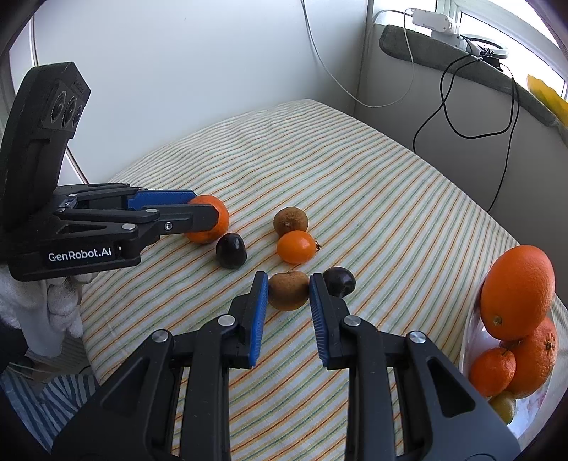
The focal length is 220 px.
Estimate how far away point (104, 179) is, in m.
0.24
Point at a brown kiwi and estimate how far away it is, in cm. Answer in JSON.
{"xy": [288, 288], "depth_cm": 11.7}
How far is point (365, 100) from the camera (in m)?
0.46
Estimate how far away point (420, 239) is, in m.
0.17
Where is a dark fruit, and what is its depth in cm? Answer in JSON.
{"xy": [231, 250], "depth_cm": 14.7}
